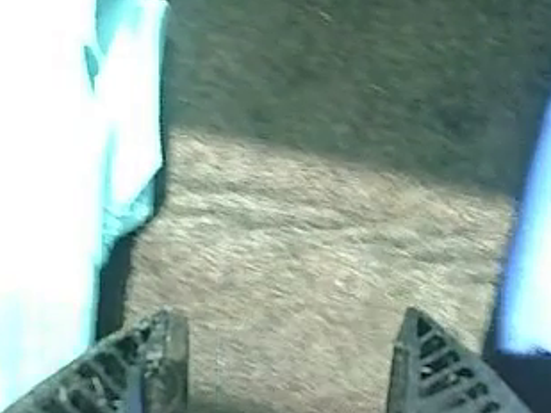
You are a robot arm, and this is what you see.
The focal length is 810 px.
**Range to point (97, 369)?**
about 11.2 centimeters

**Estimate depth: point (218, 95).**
about 23.8 centimeters

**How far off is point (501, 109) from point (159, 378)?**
about 16.1 centimeters

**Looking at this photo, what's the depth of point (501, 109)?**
about 24.5 centimeters

